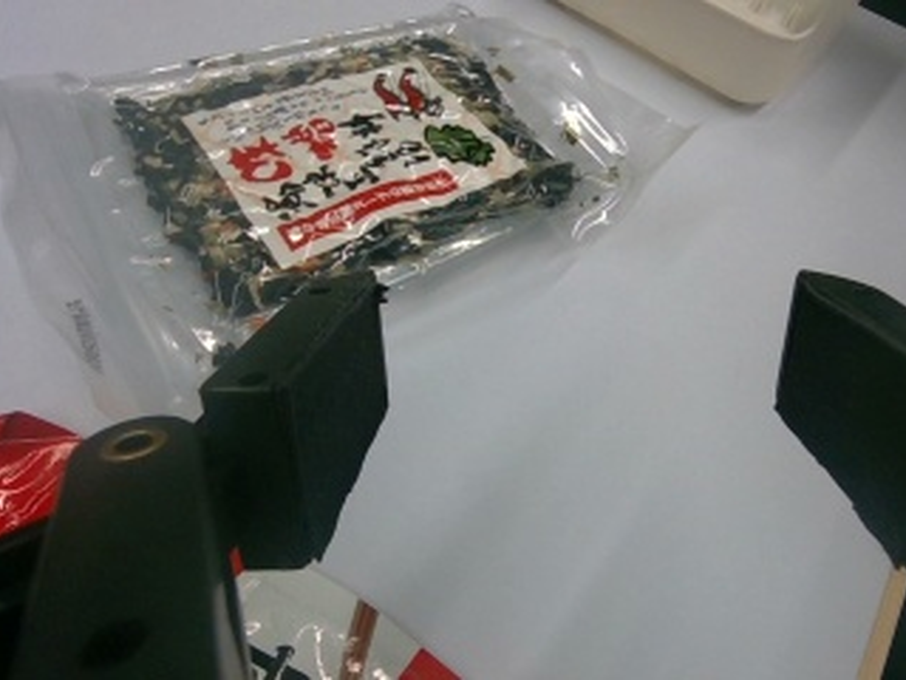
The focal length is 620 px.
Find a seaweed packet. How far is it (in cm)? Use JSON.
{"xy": [222, 177], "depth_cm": 25.2}
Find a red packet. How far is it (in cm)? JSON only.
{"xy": [7, 449], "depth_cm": 18.4}
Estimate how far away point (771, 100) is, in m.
0.393
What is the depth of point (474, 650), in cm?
18.6
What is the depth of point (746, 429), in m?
0.250
